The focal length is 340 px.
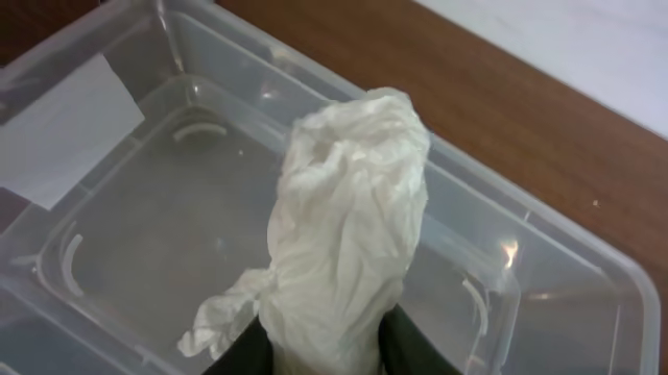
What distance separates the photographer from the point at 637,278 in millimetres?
170

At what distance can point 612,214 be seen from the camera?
31.3cm

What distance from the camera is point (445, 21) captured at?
0.37m

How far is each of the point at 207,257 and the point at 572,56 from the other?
38.6 centimetres

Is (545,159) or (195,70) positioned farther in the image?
(545,159)

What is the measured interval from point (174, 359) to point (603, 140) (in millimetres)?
429

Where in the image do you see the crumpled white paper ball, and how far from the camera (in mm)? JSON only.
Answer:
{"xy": [350, 219], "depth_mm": 83}

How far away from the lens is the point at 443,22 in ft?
1.20

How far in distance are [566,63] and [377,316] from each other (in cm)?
38.4

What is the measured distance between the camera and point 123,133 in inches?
8.89

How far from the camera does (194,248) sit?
0.23 meters

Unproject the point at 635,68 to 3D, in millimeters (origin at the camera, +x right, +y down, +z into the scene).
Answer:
(285, -114, 318)

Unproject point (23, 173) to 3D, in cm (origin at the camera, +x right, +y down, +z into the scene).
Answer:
(-16.4, -0.8, 17.6)

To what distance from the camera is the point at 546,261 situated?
20.4cm

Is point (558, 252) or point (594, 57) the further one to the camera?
point (594, 57)

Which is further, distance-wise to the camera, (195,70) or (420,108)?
(420,108)

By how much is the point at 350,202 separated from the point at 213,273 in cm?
17.7

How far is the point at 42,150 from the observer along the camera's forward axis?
0.18 metres
